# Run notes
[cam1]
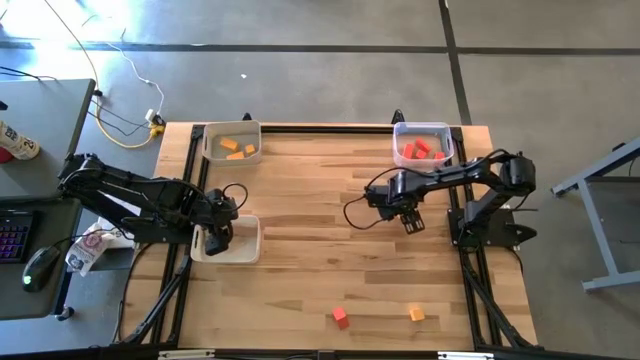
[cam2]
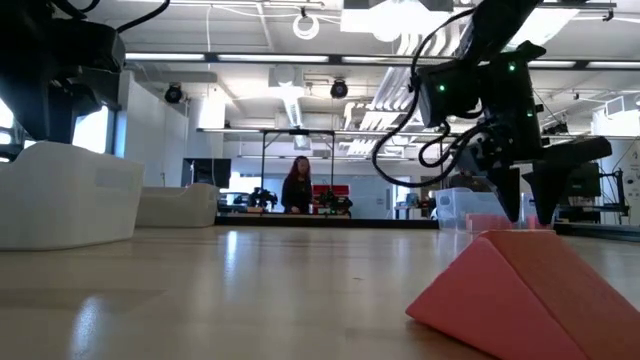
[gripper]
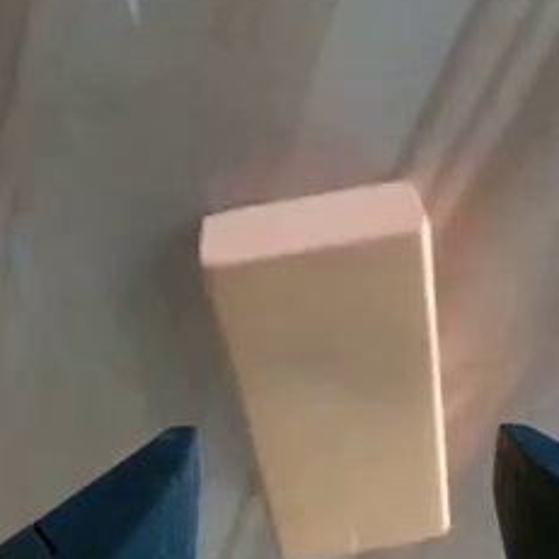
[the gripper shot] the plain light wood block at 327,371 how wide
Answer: 1.2 inches
